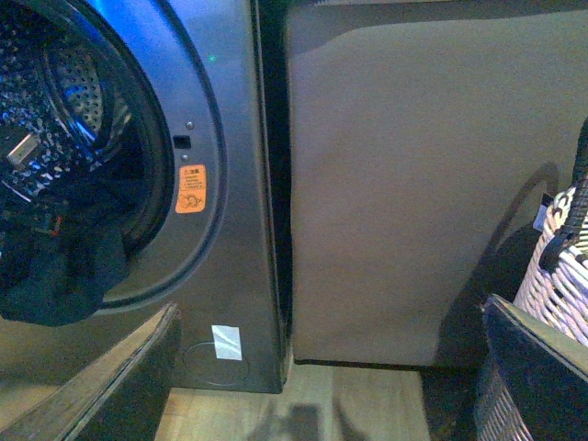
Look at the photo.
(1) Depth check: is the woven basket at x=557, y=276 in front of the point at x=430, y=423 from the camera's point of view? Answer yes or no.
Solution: Yes
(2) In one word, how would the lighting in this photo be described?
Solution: Dim
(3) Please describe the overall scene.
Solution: The photo shows the grey front of an appliance with a round opening on the left, with dark fabric hanging from it. A plain grey panel stands beside it, and a white, ribbed object with dark material on it is at the right edge. Below is a pale wooden floor, with the two gripper fingers visible in the lower corners.
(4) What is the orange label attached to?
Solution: The orange label is on the grey front of the machine with the round opening.
